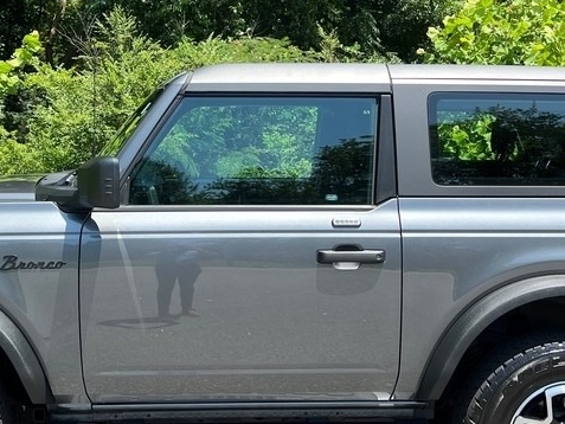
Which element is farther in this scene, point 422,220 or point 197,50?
point 197,50

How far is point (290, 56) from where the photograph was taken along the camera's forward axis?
402 inches

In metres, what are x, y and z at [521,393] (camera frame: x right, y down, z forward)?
(0.92, 0.69, 3.59)

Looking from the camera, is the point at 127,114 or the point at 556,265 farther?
the point at 127,114

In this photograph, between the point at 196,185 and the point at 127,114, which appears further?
the point at 127,114

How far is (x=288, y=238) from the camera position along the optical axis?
352cm

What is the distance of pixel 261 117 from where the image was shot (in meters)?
3.65

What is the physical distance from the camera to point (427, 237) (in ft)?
11.7

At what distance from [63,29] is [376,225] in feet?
50.9

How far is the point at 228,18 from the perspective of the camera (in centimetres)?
1483

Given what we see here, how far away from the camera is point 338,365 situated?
3.60m

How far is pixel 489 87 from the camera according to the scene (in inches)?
146

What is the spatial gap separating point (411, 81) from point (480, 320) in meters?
0.99

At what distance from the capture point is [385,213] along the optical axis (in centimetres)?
359

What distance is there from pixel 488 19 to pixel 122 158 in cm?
545

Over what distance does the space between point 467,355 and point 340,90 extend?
1.22m

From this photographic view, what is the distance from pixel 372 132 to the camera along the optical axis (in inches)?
145

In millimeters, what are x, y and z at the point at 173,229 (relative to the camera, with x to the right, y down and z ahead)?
(-423, 65, 3499)

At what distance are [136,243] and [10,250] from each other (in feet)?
1.61

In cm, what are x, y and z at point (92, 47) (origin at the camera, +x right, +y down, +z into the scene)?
(-254, -219, 1184)

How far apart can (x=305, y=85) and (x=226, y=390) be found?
49.3 inches
